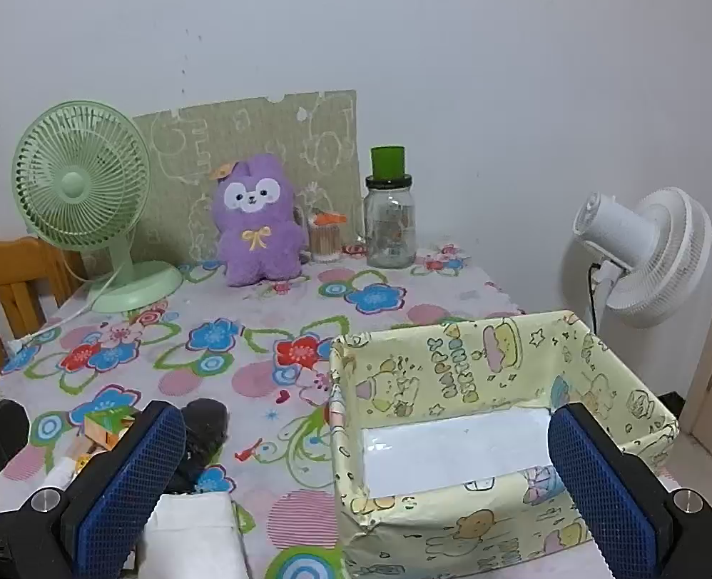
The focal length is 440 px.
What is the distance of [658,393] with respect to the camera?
116.6 centimetres

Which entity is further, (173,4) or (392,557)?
(173,4)

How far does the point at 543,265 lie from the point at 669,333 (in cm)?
55.9

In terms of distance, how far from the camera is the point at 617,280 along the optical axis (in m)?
0.749

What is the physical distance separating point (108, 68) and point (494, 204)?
782mm

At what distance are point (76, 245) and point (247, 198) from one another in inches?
10.98

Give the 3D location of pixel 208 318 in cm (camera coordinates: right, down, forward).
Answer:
(-20.0, 4.0, 57.5)

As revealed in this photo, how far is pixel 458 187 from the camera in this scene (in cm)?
80.6

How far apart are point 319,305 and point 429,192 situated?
1.130ft

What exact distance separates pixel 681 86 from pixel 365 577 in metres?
1.152

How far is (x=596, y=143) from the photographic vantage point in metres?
0.800

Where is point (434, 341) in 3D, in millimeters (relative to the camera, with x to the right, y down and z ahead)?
(58, 39, 322)

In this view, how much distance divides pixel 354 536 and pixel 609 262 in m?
0.756

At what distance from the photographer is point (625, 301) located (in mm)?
719

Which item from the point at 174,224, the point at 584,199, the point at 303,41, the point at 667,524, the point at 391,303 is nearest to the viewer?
the point at 667,524

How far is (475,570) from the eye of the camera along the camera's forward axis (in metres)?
0.218

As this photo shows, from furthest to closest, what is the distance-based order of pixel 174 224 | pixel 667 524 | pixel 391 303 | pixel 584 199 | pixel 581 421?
pixel 584 199 → pixel 174 224 → pixel 391 303 → pixel 581 421 → pixel 667 524

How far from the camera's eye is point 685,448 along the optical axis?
1073 millimetres

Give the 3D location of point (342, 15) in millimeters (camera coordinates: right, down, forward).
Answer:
(-25, -473, 655)

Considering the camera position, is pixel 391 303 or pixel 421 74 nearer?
pixel 391 303

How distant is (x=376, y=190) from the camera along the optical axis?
2.156 feet

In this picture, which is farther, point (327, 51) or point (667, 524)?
point (327, 51)

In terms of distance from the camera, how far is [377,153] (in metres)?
0.642
